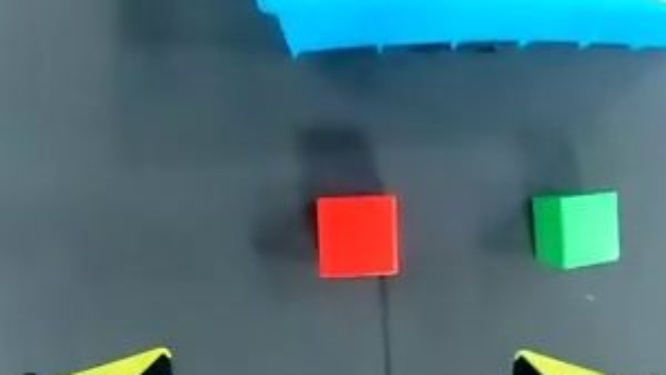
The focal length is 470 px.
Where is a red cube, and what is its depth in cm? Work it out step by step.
Position in the image: (356, 236)
Edge pixels: (355, 196), (359, 278)
Apparent span = sqrt((359 - 355)^2 + (278 - 196)^2) = 82 px
Real span: about 3.1 cm
Depth = focal length * real span / apparent span = 470 * 3.1 / 82 = 17.8 cm
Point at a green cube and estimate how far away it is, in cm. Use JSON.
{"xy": [576, 229], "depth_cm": 17.2}
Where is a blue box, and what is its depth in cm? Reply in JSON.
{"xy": [498, 23], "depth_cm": 17.0}
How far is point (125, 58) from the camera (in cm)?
20.0
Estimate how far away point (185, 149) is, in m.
0.20
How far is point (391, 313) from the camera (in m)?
0.20
